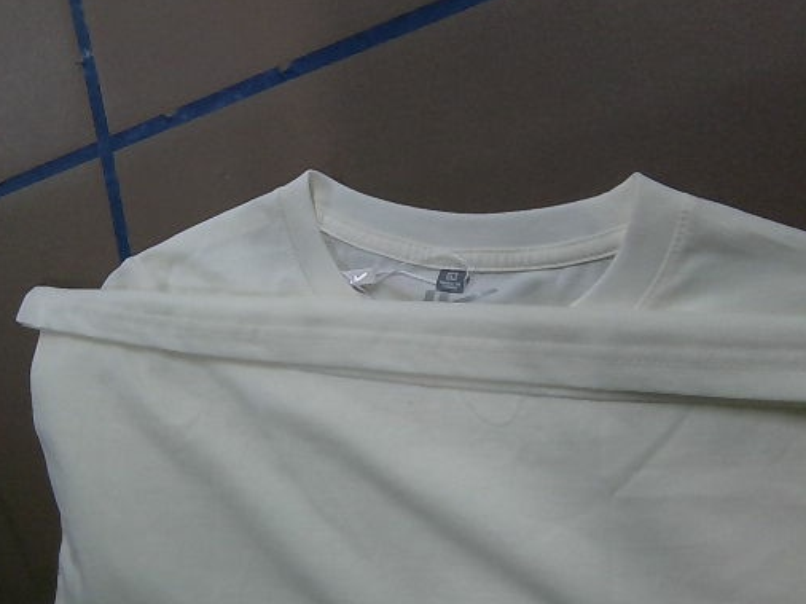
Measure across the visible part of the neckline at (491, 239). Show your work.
Real size ~ 19.2 cm
Endpoints: (290, 237), (677, 241)
Size in pixels = sqrt((677 - 290)**2 + (241 - 237)**2) = 387 px
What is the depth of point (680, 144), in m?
0.32
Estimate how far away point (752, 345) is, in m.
0.31
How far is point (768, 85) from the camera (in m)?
0.31
